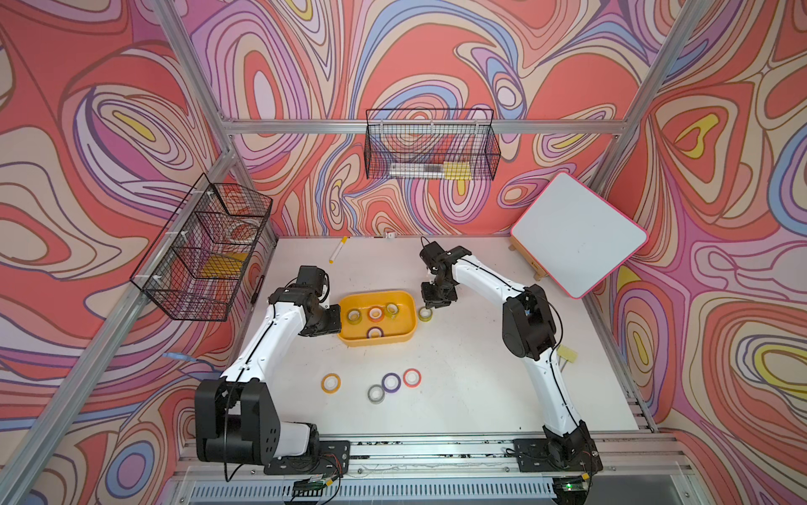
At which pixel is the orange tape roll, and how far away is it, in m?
(331, 383), 0.868 m
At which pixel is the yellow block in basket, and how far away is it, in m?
(219, 266), 0.730 m
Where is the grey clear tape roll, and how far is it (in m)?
(375, 393), 0.845 m
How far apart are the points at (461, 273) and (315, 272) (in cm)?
33.5
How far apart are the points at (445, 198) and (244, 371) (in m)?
0.886
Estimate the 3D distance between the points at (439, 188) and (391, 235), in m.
0.259
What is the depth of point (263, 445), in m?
0.423
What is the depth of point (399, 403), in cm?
83.7
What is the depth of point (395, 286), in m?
1.075
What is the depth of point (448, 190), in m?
1.114
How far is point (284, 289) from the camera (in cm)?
61.3
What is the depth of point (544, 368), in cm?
62.0
